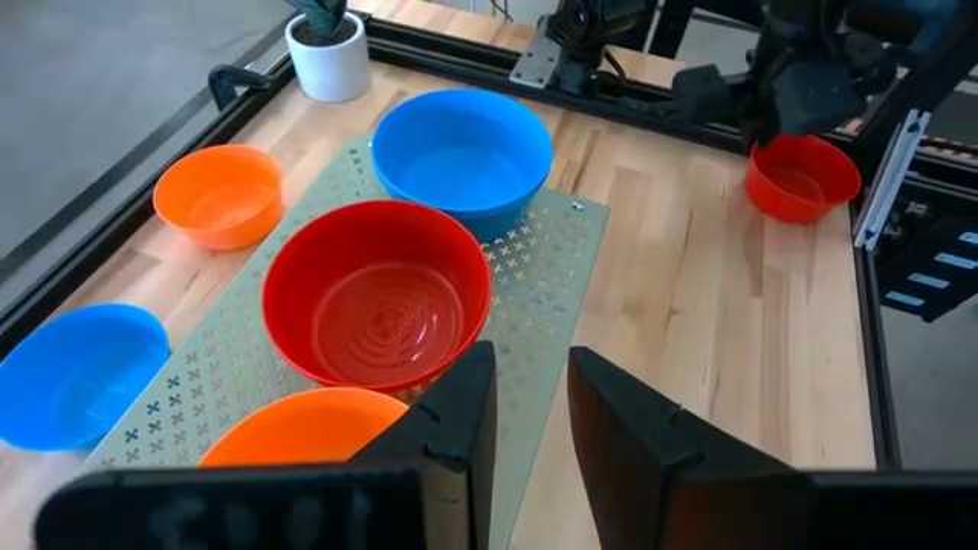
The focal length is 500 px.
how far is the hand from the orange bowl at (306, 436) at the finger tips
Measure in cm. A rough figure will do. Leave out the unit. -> 16
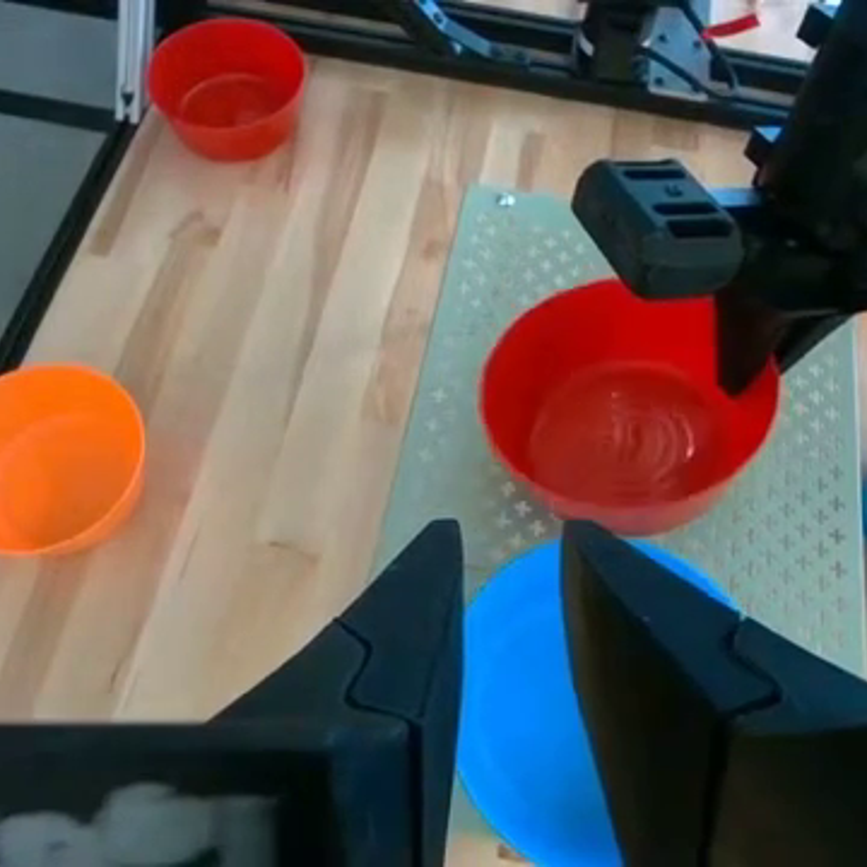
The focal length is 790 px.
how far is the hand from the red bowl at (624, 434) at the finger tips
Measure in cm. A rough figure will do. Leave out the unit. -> 25
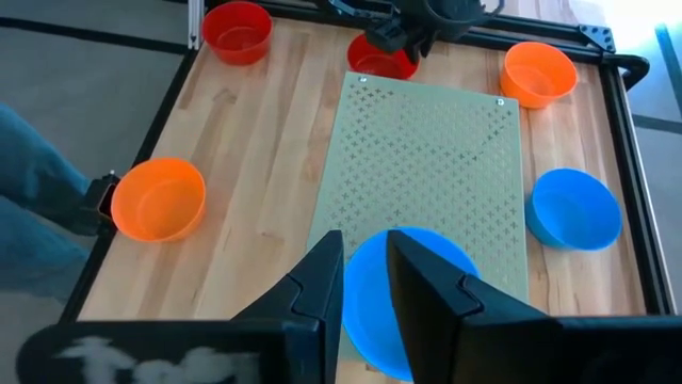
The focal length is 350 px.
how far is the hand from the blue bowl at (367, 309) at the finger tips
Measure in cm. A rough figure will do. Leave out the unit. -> 18
